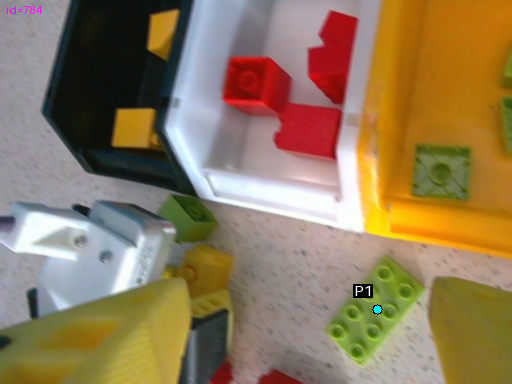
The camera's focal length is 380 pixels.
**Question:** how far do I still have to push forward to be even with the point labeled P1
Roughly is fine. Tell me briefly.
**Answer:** Something like 10 centimetres.

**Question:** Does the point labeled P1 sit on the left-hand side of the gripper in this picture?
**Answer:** No.

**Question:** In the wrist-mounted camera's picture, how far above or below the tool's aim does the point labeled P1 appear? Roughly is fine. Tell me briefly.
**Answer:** Roughly 11 centimetres down.

